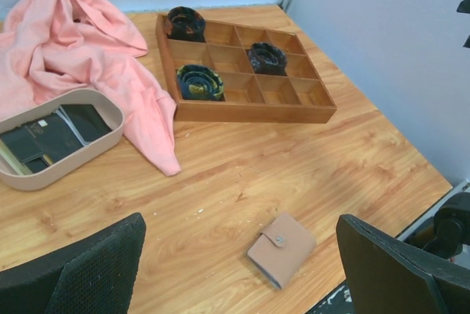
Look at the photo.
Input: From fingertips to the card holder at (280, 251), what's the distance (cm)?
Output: 36.4 centimetres.
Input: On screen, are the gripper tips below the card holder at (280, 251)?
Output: No.
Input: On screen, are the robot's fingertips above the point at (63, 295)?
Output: Yes.
